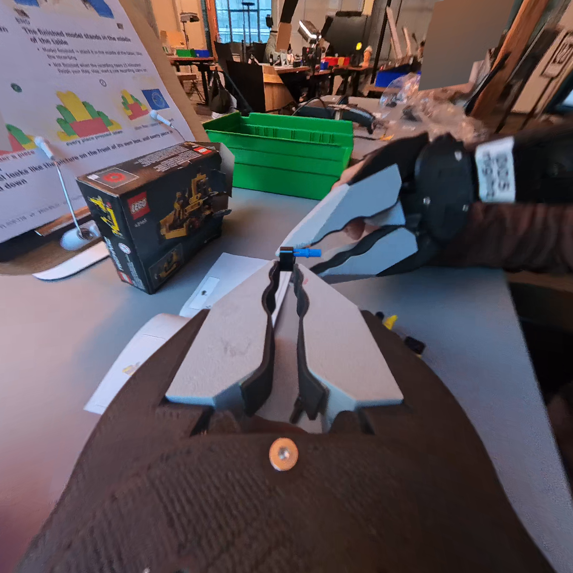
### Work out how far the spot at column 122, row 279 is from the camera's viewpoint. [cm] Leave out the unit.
28

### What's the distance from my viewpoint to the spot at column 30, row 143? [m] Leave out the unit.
0.22

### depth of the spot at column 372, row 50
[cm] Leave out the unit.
478

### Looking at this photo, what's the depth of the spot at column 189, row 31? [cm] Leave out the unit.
491

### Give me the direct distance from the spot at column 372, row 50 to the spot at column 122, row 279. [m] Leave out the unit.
6.76

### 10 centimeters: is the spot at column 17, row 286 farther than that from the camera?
Yep

